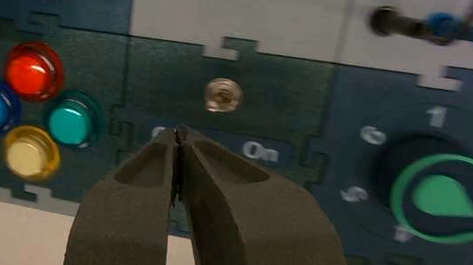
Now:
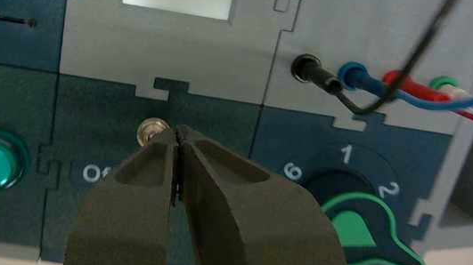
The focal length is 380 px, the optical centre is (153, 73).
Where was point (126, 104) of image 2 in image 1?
[195, 64]
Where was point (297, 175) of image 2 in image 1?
[378, 140]
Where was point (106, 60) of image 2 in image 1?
[174, 20]
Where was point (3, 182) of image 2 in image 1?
[78, 142]
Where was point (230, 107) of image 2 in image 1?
[301, 65]
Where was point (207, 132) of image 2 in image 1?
[278, 92]
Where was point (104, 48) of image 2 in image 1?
[172, 9]
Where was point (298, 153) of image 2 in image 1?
[379, 115]
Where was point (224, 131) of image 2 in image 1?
[296, 91]
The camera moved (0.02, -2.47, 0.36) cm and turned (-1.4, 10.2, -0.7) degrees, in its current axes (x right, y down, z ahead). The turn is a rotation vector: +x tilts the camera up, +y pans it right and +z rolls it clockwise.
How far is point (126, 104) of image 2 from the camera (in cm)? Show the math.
Same point in image 1: (195, 64)
Lens distortion: small
Without the rotation = (195, 64) rotated by (1.4, -10.2, 0.7) degrees = (127, 55)
Shift in y = 55 − 104 = -49 px
Pixels from centre = 55 − 73 = -18 px
Depth = (focal length × move down − pixels from centre × move ahead) ÷ shift = (380 × (-2.47) − (-18) × 0.36) ÷ (-49) = (-938.6 − (-6.48)) ÷ (-49) = -932.12 ÷ (-49) = 19.0 cm
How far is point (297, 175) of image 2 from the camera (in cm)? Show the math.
Same point in image 1: (378, 140)
Lens distortion: small
Without the rotation = (378, 140) rotated by (1.4, -10.2, 0.7) degrees = (293, 128)
Shift in y = 128 − 175 = -47 px
Pixels from centre = 128 − 73 = 55 px
Depth = (focal length × move down − pixels from centre × move ahead) ÷ shift = (380 × (-2.47) − 55 × 0.36) ÷ (-47) = (-938.6 − 19.8) ÷ (-47) = -958.4 ÷ (-47) = 20.4 cm
